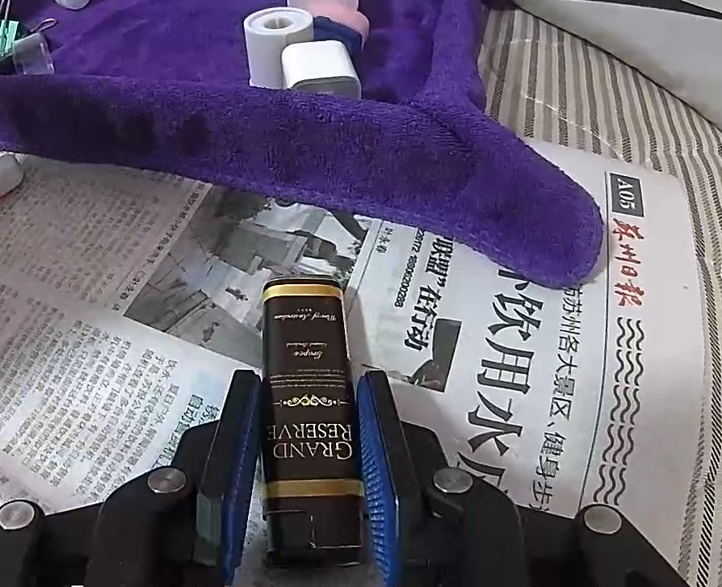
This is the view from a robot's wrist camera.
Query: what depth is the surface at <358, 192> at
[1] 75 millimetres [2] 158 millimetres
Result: 2
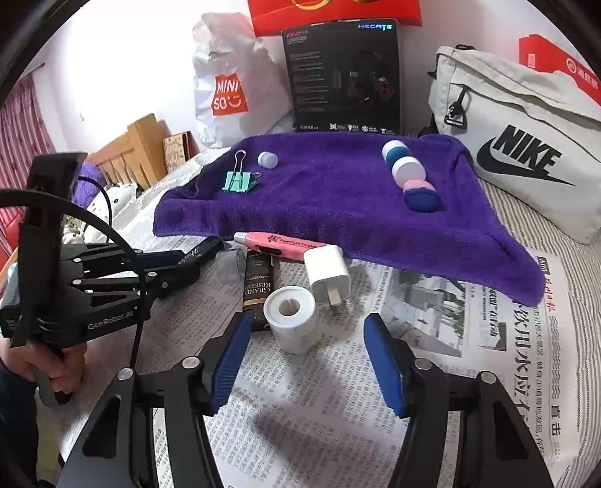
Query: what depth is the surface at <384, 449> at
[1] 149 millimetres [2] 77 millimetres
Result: 2
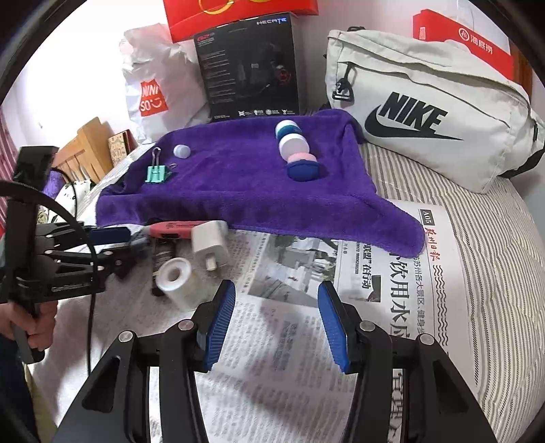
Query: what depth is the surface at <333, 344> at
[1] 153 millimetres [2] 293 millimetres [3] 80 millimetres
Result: 3
